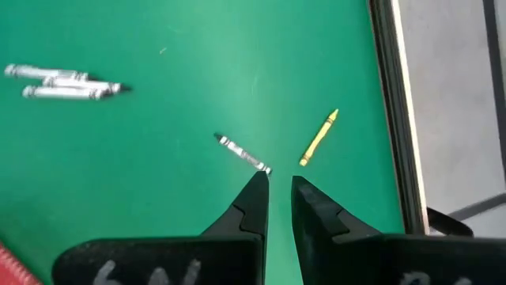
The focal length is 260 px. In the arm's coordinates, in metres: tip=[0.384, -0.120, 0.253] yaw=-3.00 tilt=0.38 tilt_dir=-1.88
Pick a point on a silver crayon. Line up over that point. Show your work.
Silver crayon: at (243, 153)
Where the gripper would land: (233, 155)
Gap right in the picture ≈ 0.013 m
Gap up in the picture ≈ 0.001 m
Picture right, in the arm's axes = (cos(yaw), sin(yaw)) = (cos(-3.00), sin(-3.00)) = (-0.990, -0.141)
Picture up, in the arm's axes = (-sin(yaw), cos(yaw)) = (0.141, -0.990)
Move = gap right × picture right + gap up × picture up = 0.013 × (-0.990, -0.141) + 0.001 × (0.141, -0.990) = (-0.013, -0.003) m
Target = tip + move = (0.384, -0.120) + (-0.013, -0.003) = (0.371, -0.123) m
Length of the move = √((-0.013)² + (-0.003)²) = 0.013 m
Lined up before the move (within 0.02 m)? 0.013 < 0.02, so yes
